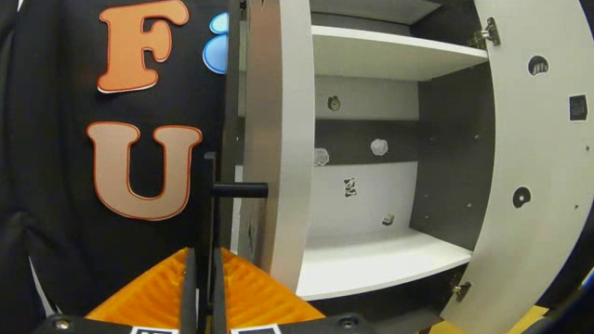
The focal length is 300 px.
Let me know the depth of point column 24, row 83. around 52.4 centimetres
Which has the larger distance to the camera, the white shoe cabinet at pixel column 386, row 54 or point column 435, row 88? point column 435, row 88
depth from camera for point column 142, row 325 around 7.4 centimetres
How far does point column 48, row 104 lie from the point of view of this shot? around 59.8 centimetres
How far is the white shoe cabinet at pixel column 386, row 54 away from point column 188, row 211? around 67.5 centimetres
